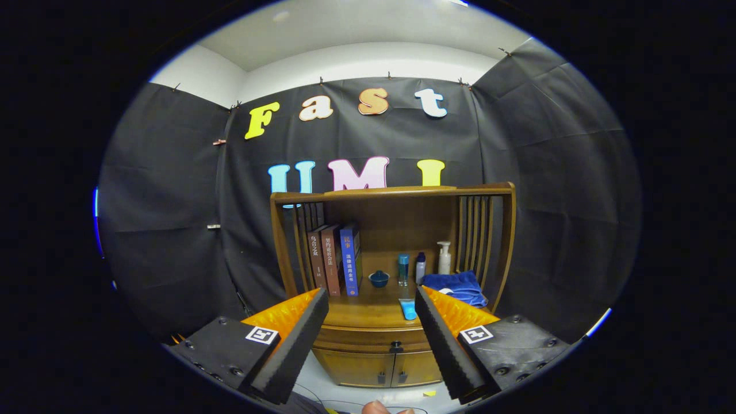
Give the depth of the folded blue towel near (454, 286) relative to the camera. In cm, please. 48.1
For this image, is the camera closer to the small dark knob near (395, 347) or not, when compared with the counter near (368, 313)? Yes
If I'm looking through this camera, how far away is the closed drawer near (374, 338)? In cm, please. 40.2
